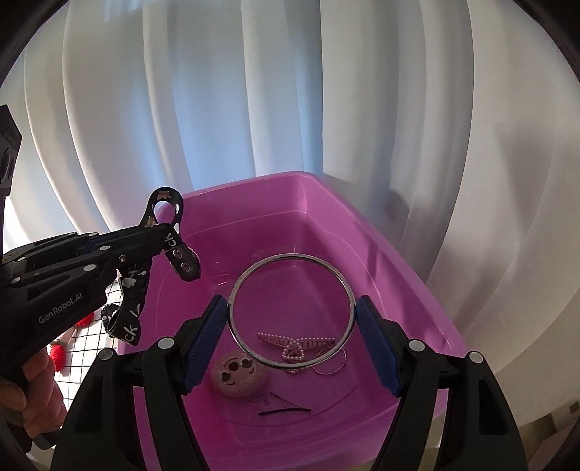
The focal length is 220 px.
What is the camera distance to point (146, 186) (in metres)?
0.31

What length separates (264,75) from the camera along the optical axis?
0.25m

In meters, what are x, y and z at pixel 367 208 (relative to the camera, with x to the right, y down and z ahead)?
(0.141, -0.074, 0.394)

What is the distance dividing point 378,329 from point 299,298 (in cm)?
30.9

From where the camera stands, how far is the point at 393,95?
266mm

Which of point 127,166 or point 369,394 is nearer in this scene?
point 369,394

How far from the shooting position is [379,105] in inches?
10.72

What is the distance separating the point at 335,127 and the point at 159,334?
1.176 feet

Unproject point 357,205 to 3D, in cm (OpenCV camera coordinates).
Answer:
(11.8, -7.5, 38.3)

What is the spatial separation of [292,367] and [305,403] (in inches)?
8.14

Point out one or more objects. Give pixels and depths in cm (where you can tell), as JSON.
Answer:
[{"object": "pink plastic tub", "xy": [417, 283], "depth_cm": 16.8}, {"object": "silver bangle", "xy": [290, 312]}]

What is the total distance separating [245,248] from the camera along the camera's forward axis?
0.40 meters

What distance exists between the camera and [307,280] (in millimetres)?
416

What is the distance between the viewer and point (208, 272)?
0.40m

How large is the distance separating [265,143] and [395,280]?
0.27 meters

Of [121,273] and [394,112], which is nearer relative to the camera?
[121,273]

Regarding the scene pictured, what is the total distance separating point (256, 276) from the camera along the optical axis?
0.43 metres

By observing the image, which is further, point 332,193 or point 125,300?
point 332,193
